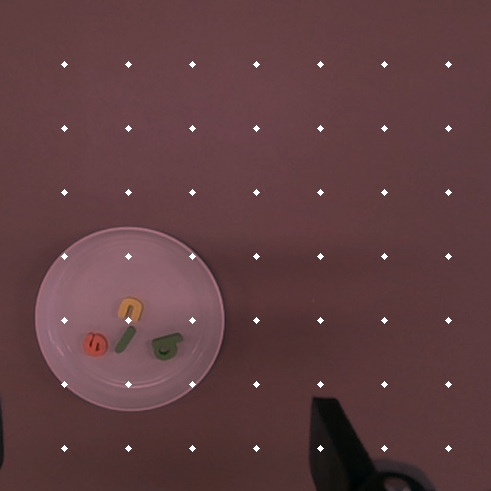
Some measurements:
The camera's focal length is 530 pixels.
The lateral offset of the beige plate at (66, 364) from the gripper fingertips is 0.12 m left.
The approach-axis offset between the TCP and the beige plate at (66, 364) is 0.39 m.
